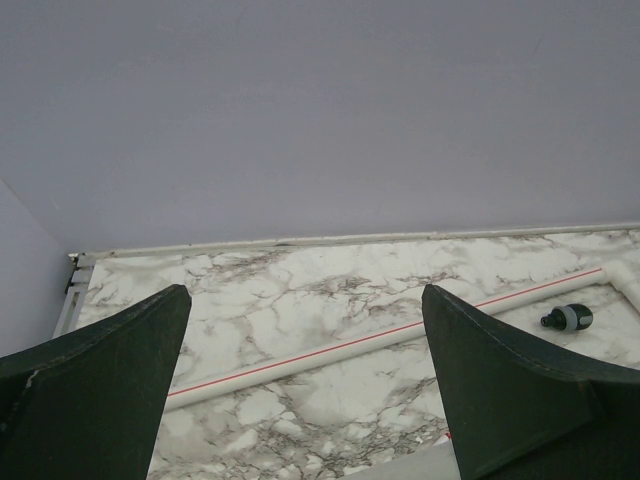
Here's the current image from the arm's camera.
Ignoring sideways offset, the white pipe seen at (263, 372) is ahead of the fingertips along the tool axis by 12cm.
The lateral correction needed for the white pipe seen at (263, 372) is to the left.
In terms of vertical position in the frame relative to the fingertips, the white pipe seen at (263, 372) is further down.
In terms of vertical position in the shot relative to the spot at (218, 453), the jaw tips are further up.
